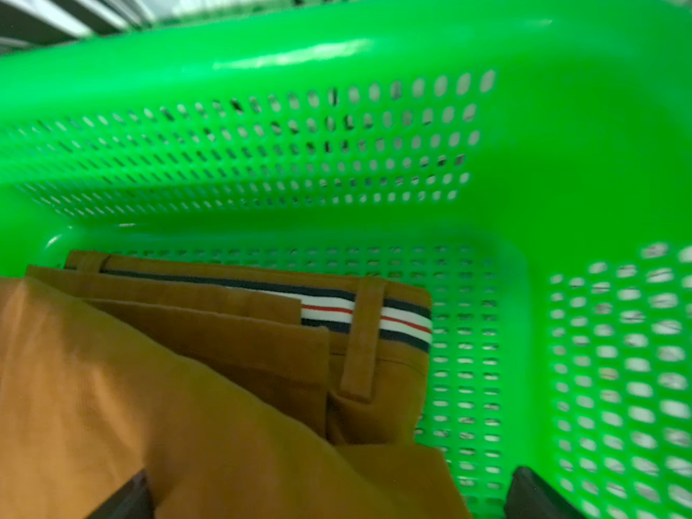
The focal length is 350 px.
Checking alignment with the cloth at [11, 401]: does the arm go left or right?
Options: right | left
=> left
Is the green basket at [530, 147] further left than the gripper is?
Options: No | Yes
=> No
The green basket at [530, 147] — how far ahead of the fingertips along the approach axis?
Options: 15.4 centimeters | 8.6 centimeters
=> 8.6 centimeters
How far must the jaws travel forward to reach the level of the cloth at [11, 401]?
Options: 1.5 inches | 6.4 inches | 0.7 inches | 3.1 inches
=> 0.7 inches
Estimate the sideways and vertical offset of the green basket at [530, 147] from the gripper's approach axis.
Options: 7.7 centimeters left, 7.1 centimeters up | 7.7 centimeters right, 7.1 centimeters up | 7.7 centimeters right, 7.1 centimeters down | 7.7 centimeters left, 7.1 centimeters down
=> 7.7 centimeters right, 7.1 centimeters up
